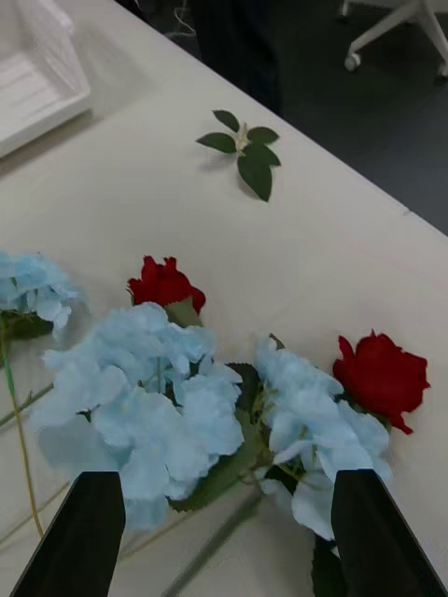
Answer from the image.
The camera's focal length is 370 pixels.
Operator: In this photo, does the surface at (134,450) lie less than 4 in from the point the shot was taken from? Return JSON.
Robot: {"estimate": false}
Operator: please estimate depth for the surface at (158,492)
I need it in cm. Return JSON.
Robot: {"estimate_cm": 22}
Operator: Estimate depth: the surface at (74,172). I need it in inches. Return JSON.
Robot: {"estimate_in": 21}
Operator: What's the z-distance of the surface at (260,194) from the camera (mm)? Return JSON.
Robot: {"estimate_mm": 468}
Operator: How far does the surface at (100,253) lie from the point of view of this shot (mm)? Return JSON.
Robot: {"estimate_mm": 463}
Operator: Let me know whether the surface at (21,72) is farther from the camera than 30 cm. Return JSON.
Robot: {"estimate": true}
